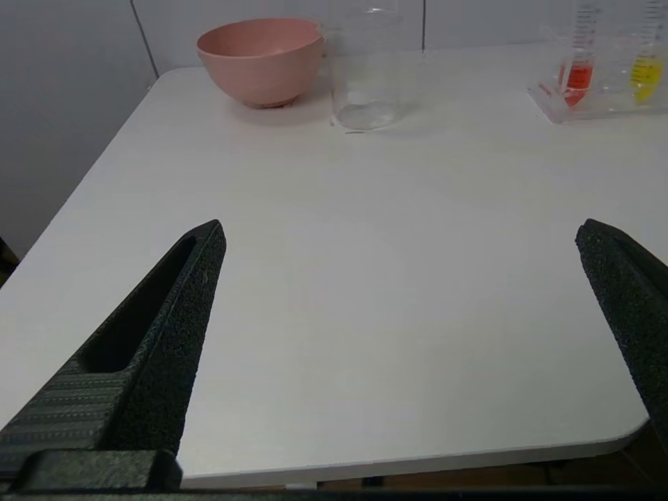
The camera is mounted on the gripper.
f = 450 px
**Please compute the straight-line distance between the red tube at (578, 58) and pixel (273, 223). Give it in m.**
Looks like 0.341 metres.

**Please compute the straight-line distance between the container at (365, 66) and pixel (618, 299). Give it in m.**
Looks like 0.436 metres.

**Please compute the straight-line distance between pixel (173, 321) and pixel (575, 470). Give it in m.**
Looks like 0.229 metres.

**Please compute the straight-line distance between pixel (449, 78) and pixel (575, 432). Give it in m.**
Looks like 0.449 metres.

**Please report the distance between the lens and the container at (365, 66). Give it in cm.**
About 47.9 centimetres from the camera.

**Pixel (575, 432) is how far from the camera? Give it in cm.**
About 22.6 centimetres from the camera.

